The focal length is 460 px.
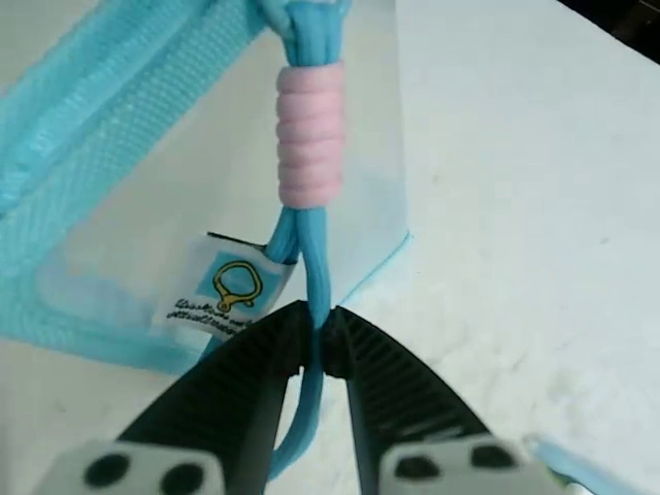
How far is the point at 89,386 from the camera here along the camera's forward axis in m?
0.263

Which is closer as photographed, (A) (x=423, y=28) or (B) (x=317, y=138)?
(B) (x=317, y=138)

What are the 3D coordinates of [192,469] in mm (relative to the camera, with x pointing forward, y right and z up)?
(73, -23, -35)

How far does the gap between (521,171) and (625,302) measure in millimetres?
103

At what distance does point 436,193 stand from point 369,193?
4.4cm

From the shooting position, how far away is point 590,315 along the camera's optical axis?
0.934 feet

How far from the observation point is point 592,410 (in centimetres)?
26.9

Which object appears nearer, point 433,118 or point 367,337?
point 367,337

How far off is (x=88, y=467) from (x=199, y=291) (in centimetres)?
7.8

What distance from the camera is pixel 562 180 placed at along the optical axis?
309 millimetres

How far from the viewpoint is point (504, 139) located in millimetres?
316

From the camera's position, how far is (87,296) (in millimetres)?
270

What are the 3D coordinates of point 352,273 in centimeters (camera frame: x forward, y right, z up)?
(28.6, 0.7, -1.6)

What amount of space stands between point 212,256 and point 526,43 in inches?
11.91

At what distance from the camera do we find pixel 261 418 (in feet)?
0.306

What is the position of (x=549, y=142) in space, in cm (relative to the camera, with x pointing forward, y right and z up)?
(31.7, 14.1, 7.1)

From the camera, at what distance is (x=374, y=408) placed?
0.092 m

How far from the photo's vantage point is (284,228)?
0.129 m

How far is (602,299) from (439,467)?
0.845 ft

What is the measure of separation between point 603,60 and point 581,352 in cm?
21.3

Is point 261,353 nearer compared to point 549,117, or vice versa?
point 261,353
